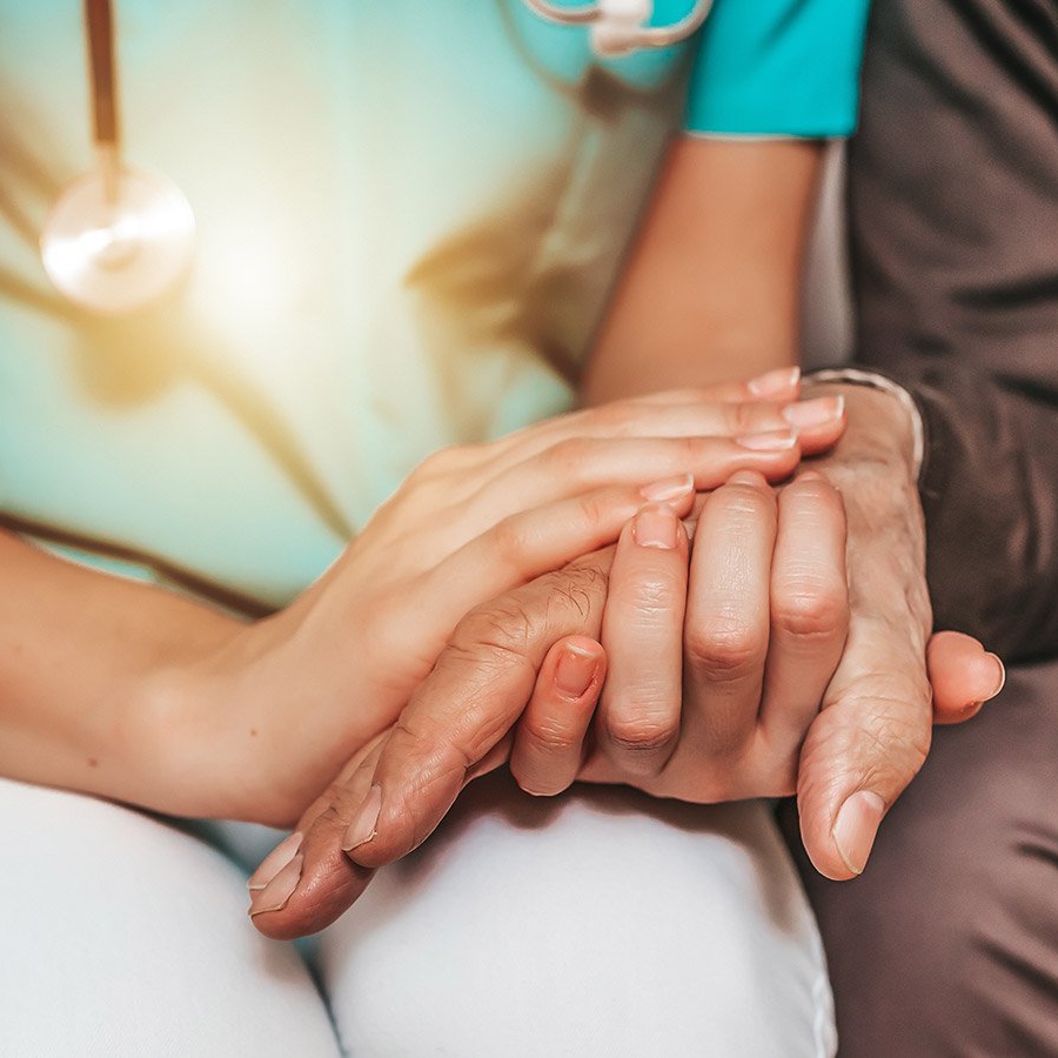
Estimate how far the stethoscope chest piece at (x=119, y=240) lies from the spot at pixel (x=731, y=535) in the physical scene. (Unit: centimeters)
20.8

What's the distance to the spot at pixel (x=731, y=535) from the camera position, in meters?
0.372

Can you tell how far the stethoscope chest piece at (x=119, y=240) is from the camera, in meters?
0.455

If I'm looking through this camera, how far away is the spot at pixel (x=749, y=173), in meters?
0.568

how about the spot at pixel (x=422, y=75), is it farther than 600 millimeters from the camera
No.

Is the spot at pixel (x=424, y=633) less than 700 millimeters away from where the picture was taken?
Yes.

